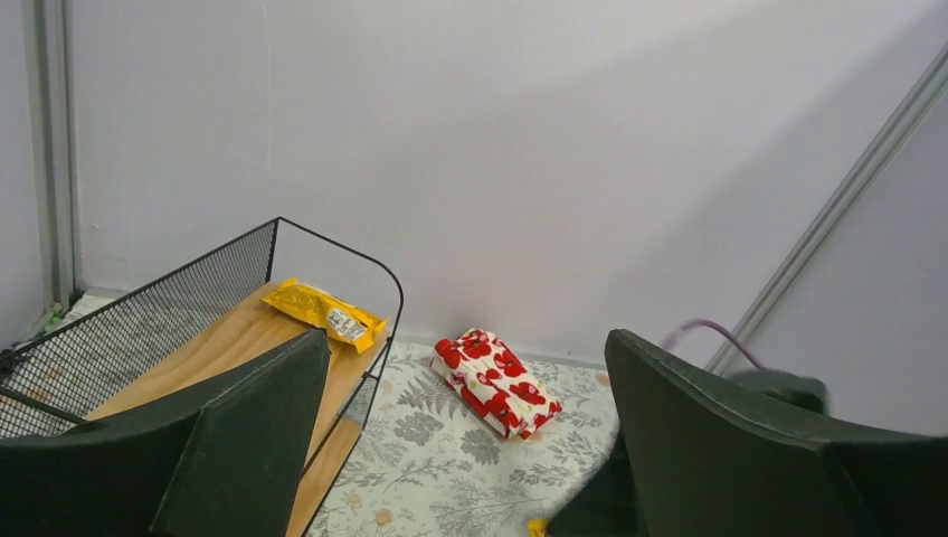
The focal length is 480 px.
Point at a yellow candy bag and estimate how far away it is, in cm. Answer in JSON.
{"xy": [350, 324], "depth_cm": 48.3}
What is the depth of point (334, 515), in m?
0.514
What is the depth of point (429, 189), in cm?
71.2
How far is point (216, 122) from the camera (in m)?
0.604
